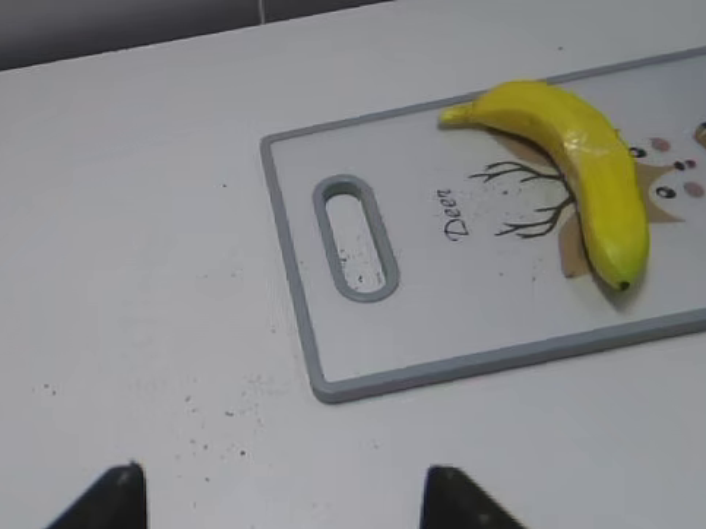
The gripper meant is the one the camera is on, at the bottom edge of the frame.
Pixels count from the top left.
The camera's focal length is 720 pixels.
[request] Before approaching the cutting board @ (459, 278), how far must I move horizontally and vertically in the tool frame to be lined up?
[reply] Right: 10.9 cm, then down: 4.9 cm
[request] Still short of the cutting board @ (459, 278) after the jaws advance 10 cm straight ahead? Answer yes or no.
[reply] Yes
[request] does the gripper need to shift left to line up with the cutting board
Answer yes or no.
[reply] No
